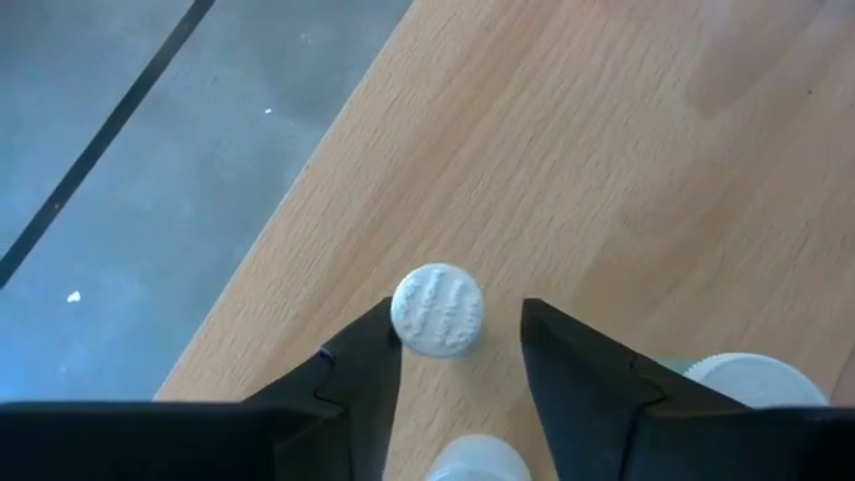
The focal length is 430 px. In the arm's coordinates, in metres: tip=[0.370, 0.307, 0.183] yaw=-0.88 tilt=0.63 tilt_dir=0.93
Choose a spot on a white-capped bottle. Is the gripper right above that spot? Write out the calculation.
White-capped bottle: at (438, 310)
Where the gripper would land: (470, 320)
Offset right in the picture ≈ -0.003 m
Offset up in the picture ≈ -0.001 m
Picture right, in the arm's axes = (cos(yaw), sin(yaw)) = (cos(-0.88), sin(-0.88)) = (0.637, -0.771)
Picture up, in the arm's axes = (-sin(yaw), cos(yaw)) = (0.771, 0.637)
Move = offset right × picture right + offset up × picture up = -0.003 × (0.637, -0.771) + (-0.001) × (0.771, 0.637) = (-0.003, 0.002) m
Target = tip + move = (0.370, 0.307) + (-0.003, 0.002) = (0.367, 0.309) m
Distance to move = √((-0.003)² + 0.002²) = 0.004 m
Lined up (within 0.02 m)? 0.004 < 0.02, so yes
